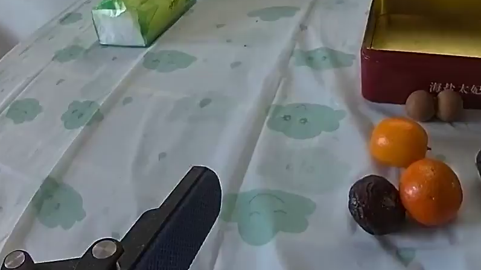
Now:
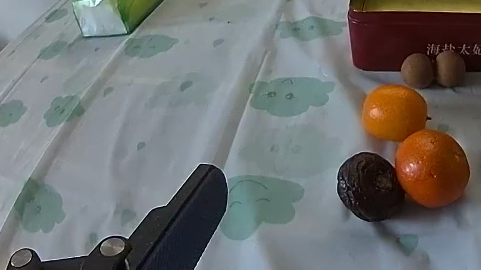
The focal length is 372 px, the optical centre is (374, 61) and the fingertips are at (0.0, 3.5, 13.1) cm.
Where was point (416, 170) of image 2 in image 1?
[417, 193]
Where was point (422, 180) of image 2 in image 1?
[422, 201]
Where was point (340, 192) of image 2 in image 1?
[351, 208]
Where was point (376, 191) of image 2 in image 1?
[382, 209]
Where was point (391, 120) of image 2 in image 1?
[397, 149]
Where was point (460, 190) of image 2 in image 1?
[453, 212]
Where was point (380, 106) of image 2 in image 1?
[387, 136]
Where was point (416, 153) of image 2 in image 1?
[418, 178]
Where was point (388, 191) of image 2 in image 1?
[392, 210]
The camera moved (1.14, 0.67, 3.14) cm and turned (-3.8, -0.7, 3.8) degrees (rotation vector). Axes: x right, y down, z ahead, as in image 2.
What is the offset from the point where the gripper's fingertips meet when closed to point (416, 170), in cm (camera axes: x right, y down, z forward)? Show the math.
In image 1: (417, 193)
Lens distortion: too large to triangulate
Estimated depth: about 17.5 cm
Right of the camera: about 2.0 cm
Down from the camera: about 5.3 cm
Offset = (right, down, depth) - fingertips = (2.0, 5.3, 17.5) - (0.0, 3.5, 13.1) = (2.0, 1.8, 4.4) cm
Between the fingers? no
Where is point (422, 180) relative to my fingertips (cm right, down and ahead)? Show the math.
In image 1: (422, 201)
Lens distortion: too large to triangulate
Estimated depth: about 17.3 cm
Right of the camera: about 2.3 cm
Down from the camera: about 5.8 cm
Offset = (right, down, depth) - fingertips = (2.3, 5.8, 17.3) - (0.0, 3.5, 13.1) = (2.3, 2.3, 4.2) cm
Between the fingers? no
